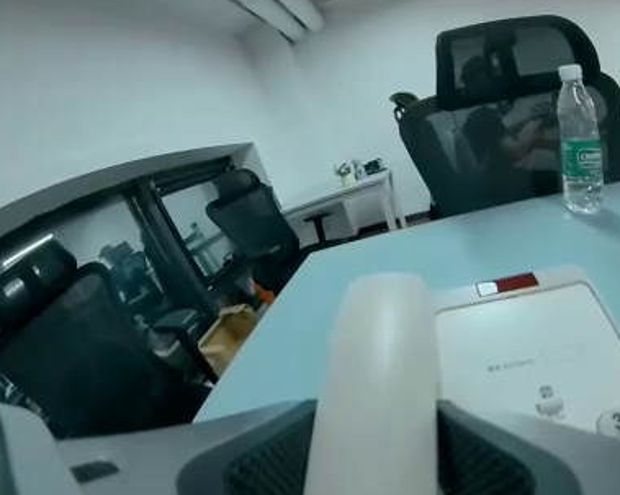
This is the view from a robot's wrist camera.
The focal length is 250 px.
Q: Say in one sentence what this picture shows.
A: A tilted view of an office-like room, with a clear bottle and a flat white item on a pale blue tabletop and black mesh chairs around it.
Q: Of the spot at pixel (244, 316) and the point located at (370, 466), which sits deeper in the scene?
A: the spot at pixel (244, 316)
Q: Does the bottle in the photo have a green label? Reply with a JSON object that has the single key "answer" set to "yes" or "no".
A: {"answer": "yes"}
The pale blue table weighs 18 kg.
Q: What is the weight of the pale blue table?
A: 18 kg
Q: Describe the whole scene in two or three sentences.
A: The camera looks across a pale blue table holding a plastic bottle with a green label and a flat white object with a red mark near its edge. Black mesh office chairs stand around the table, and a brown cardboard box sits on the floor beside it. Behind them are white walls, dark-framed glass and a white desk with small items on it.
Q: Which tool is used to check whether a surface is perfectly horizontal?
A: A spirit level
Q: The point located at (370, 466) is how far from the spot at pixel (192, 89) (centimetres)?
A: around 230.9 centimetres
